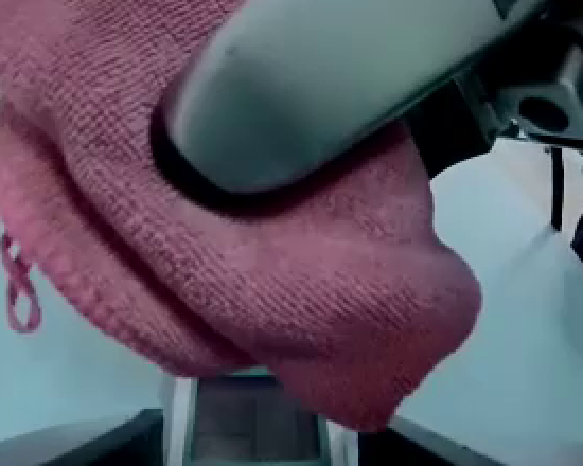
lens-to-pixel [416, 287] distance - 2.7in
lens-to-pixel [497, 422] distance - 4.2in
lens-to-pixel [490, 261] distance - 7.0in
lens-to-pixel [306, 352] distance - 2.5in
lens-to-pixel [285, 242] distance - 2.4in
